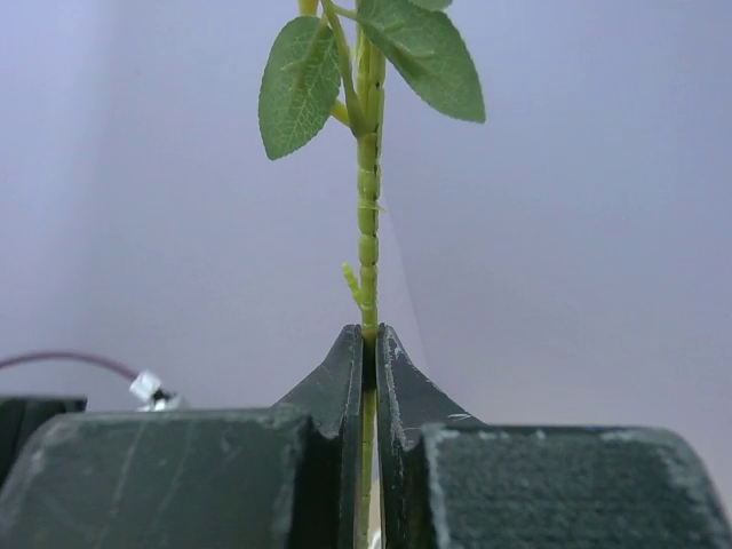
Q: Quick one: depth of the surface at (419,116)?
A: 61.8 centimetres.
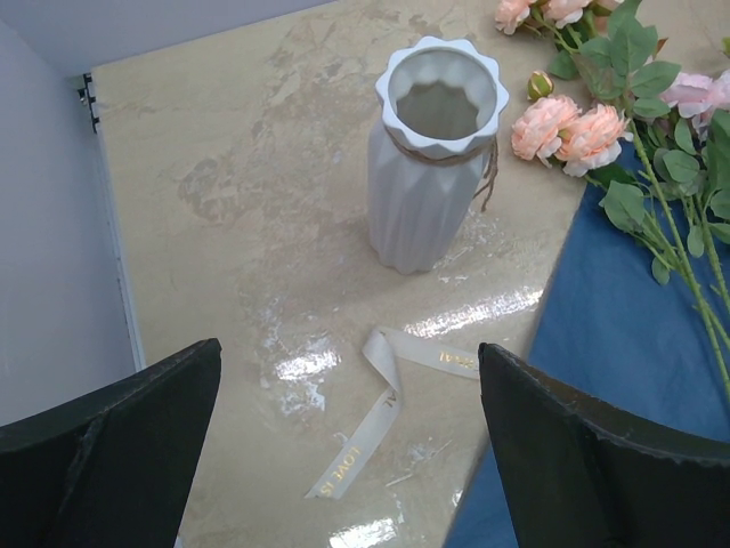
Q: Quick one: depth of the surface at (129,429)?
A: 9.1 centimetres.
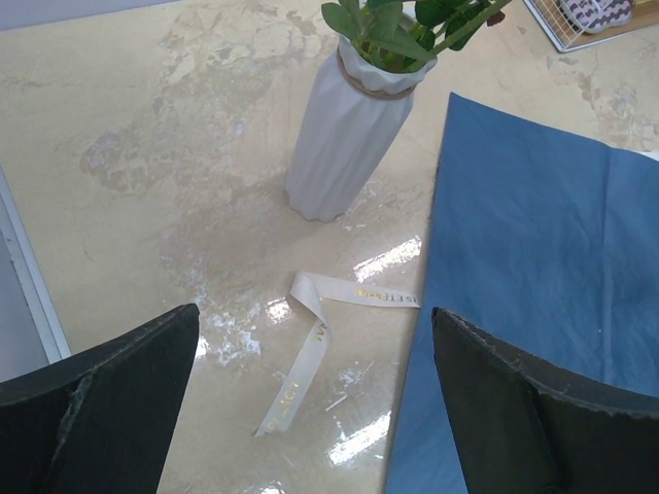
Q: Quick one: depth of the surface at (69,319)?
A: 38.4 centimetres.
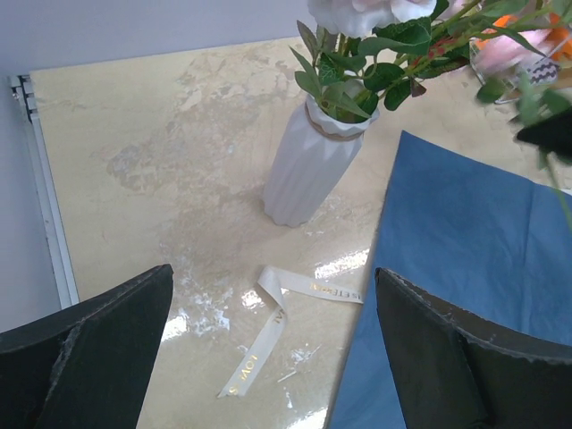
Q: Quick one: depth of the surface at (542,263)?
A: 59.1 centimetres.
